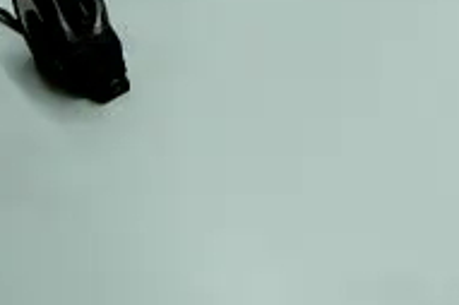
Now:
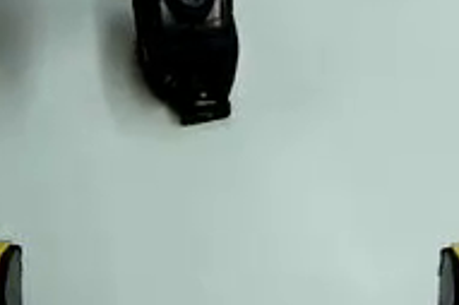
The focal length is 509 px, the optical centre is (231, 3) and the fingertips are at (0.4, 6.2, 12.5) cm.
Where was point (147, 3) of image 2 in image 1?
[52, 30]
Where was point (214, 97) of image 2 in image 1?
[118, 77]
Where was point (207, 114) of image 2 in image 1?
[118, 89]
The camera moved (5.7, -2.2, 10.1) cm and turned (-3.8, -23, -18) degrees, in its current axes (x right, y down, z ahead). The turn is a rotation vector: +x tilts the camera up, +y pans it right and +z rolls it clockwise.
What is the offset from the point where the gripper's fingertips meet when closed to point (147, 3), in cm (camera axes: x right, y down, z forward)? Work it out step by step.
In image 1: (52, 30)
Lens distortion: too large to triangulate
Estimated depth ≈ 23.5 cm
Right of the camera = (x − centre x) × depth / focal length = (147 − 231) × 23.5 / 509 = -3.9 cm
Down from the camera = (y − centre y) × depth / focal length = (3 − 3) × 23.5 / 509 = 0.0 cm
From the fingertips = (right, down, depth) − fingertips = (-3.9, 0.0, 23.5) − (0.4, 6.2, 12.5) = (-4.3, -6.2, 11.0) cm
If I closed now, would that point be between the fingertips? no
